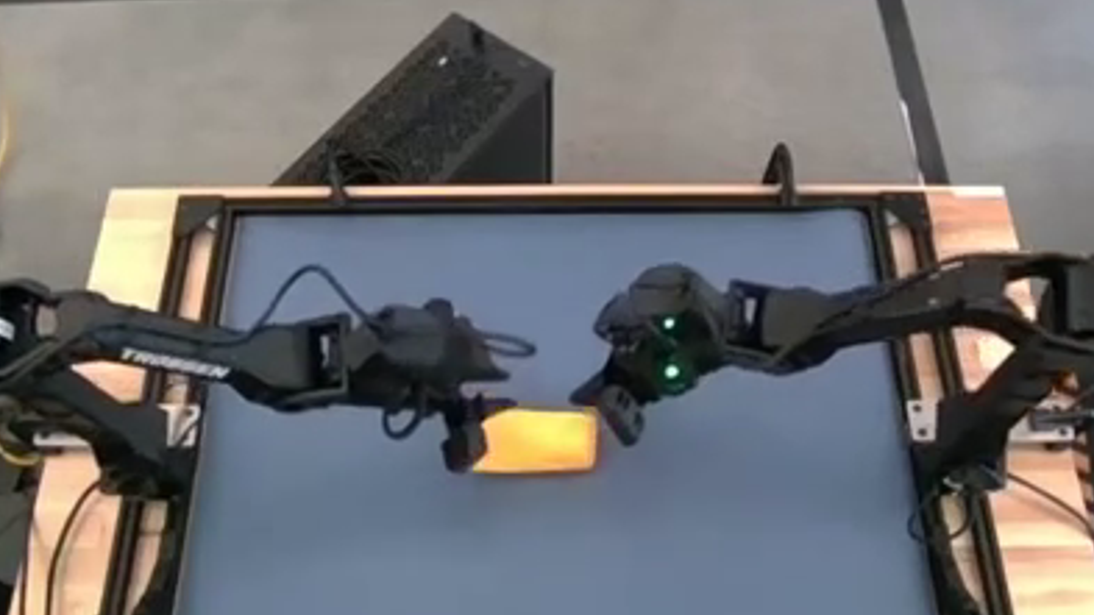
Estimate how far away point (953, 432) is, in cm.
89.3
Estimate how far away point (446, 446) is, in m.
0.888
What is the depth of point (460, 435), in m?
0.870
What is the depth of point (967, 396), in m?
0.904
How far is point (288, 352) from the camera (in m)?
0.799
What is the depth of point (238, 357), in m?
0.770
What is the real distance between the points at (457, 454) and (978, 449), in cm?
51.9
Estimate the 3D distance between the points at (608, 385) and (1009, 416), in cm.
37.7
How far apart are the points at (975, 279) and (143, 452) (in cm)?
78.3
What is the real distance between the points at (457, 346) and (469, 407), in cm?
6.9
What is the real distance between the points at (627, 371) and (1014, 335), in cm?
36.3
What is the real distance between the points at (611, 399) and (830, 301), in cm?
22.2
